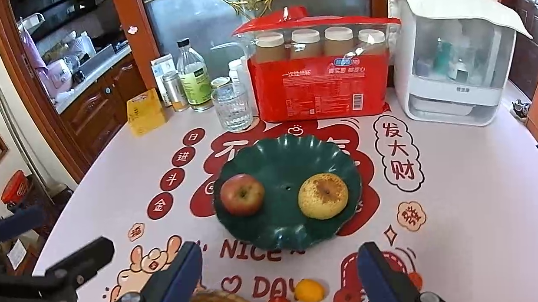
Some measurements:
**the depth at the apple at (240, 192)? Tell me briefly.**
About 38.7cm from the camera.

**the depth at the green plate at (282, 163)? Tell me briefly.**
About 48.2cm from the camera.

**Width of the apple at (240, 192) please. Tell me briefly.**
6.6cm wide.

